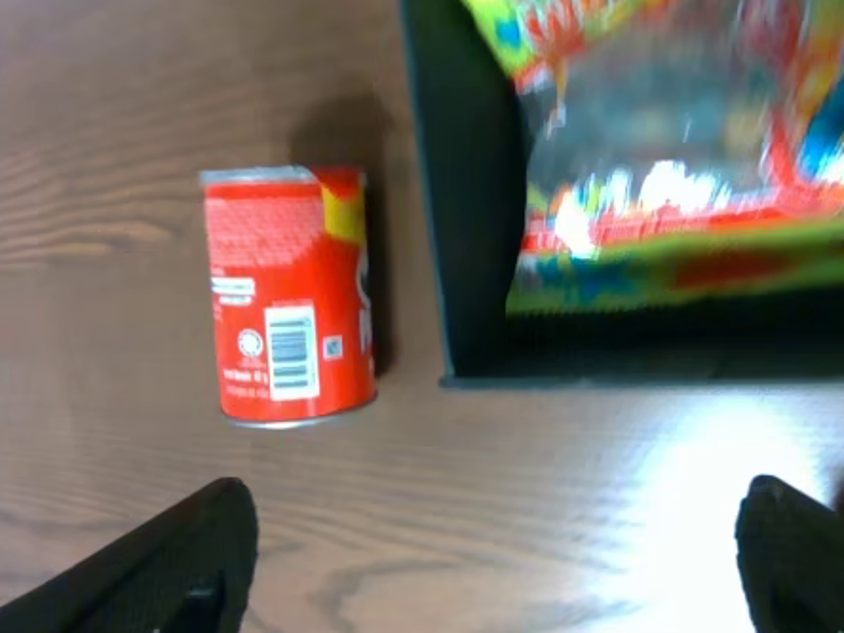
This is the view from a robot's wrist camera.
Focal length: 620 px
Work out how far left or right the can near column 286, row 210 is from the claw. Roughly is fine. Reply in plain English.
Answer: 77 millimetres to the left to line up with the can.
Say the depth of the can. Roughly is fine. Answer in a sentence.
Answer: It's about 231 millimetres away.
